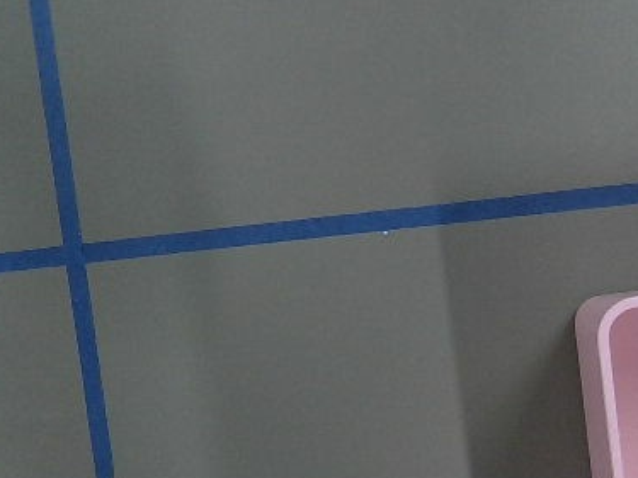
Report the depth value at the surface at (150, 19). A rough figure will do. Answer: Around 41 centimeters
Please estimate how far the surface at (529, 51) lies from the surface at (148, 204). A rough figure will do. Answer: Around 20 centimeters
Is the surface at (315, 261) nearer than 20 centimeters to the camera or not? Answer: No
Would the surface at (529, 51) be more than 91 centimeters from the camera in this shot? Answer: No
From where the camera stands, is the surface at (596, 381) or the surface at (53, 240) closer? Answer: The surface at (596, 381)
Compute the norm of the vector from the surface at (53, 240) to the surface at (596, 381). A rough figure will do. Answer: Around 28 centimeters
What's the distance to the surface at (458, 221) from the camera position? A rough figure will do. Answer: Around 39 centimeters
What distance separates the surface at (148, 204) from the camera? A rough figure will do. Answer: Around 41 centimeters
